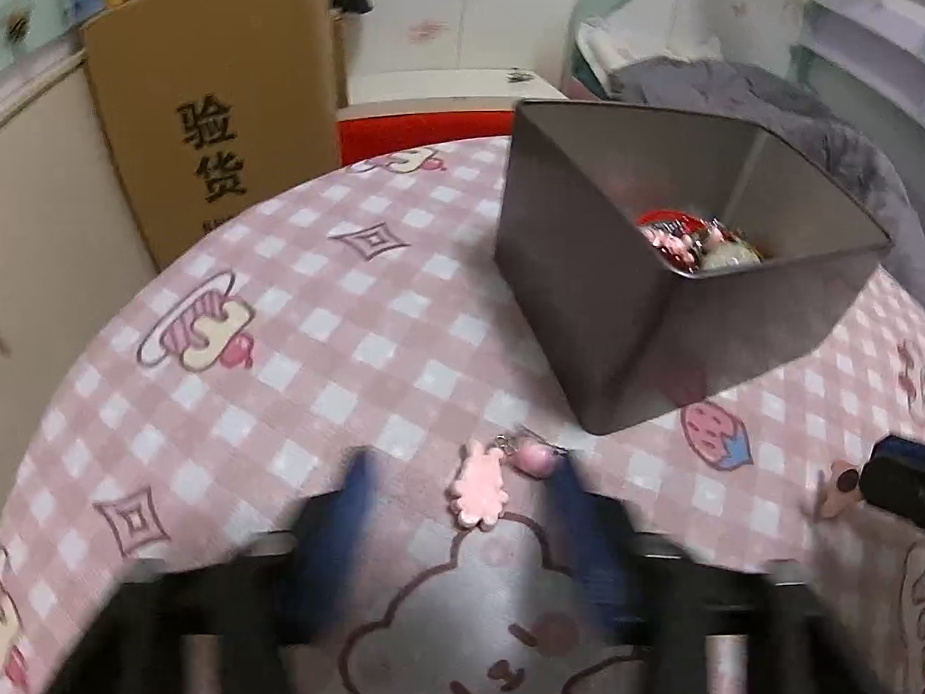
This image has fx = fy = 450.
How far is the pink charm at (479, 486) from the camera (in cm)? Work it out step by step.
Actual size ≈ 1.6 cm
Edges: (457, 477), (507, 499)
Size in the image = √((507 − 457)² + (499 − 477)²) = 55 px
Distance = focal length × actual size ÷ size in the image = 450 × 1.6 ÷ 55 = 13.1 cm
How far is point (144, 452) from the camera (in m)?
0.118
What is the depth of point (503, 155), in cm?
24.2
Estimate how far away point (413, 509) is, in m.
0.119
